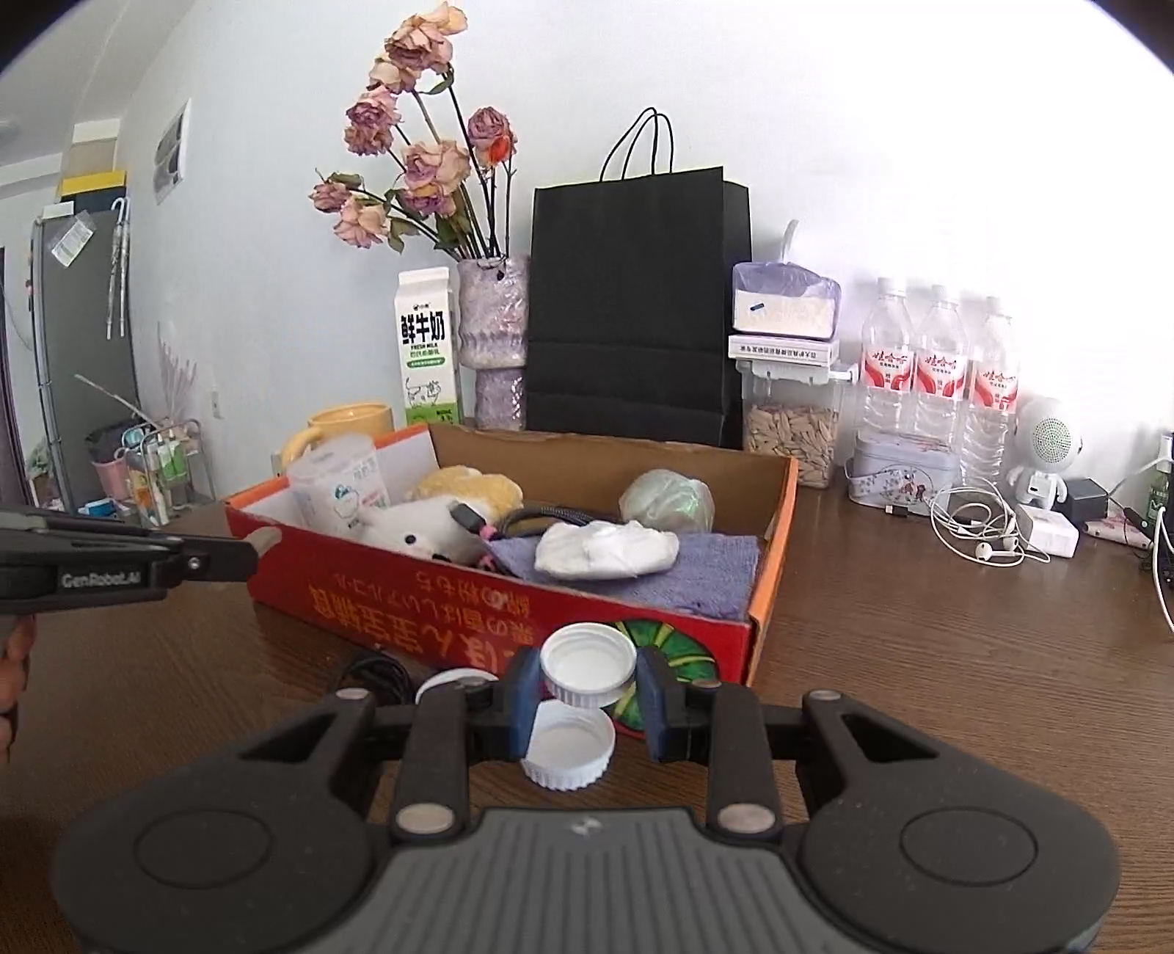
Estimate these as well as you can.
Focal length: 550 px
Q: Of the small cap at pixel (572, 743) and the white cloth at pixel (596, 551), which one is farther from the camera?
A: the white cloth
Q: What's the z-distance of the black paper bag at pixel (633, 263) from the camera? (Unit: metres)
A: 0.541 metres
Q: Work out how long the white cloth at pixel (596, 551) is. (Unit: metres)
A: 0.074 metres
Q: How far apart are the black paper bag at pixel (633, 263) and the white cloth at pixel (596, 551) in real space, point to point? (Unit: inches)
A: 16.3 inches
